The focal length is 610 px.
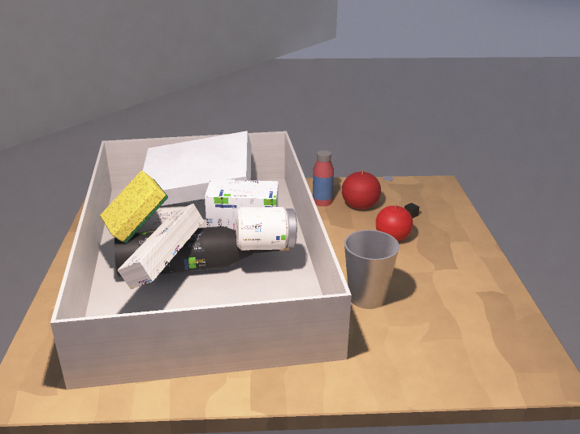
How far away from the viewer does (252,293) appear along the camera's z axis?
3.394 ft

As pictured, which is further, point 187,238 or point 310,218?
point 310,218

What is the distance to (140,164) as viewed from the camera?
133.3 cm

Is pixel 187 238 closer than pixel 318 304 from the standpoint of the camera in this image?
No

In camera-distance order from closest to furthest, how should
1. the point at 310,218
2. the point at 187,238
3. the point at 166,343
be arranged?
the point at 166,343 → the point at 187,238 → the point at 310,218

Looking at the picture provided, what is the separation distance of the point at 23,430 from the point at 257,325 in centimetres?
33.3

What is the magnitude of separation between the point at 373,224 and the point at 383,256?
0.226 metres

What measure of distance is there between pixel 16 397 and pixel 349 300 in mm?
476

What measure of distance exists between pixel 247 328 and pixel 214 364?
0.079 metres

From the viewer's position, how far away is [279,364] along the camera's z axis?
0.887 meters

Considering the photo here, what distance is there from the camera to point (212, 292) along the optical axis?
3.398 feet

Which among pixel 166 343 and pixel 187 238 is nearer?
pixel 166 343

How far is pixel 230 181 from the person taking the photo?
112.1 cm

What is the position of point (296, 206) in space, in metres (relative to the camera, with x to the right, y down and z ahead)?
(0.014, -0.022, 1.248)

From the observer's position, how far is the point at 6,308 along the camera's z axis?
8.061 ft

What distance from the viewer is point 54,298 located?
1.024 m

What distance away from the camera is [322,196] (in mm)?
1289

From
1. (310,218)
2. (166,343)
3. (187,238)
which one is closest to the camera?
(166,343)

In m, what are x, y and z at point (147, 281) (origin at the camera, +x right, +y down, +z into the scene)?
(-0.210, 0.095, 0.898)

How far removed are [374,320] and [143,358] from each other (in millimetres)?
366

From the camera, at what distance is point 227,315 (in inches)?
32.51

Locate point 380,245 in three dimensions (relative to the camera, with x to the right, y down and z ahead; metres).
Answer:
(0.152, 0.048, 1.016)

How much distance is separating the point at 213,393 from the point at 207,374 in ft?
0.120
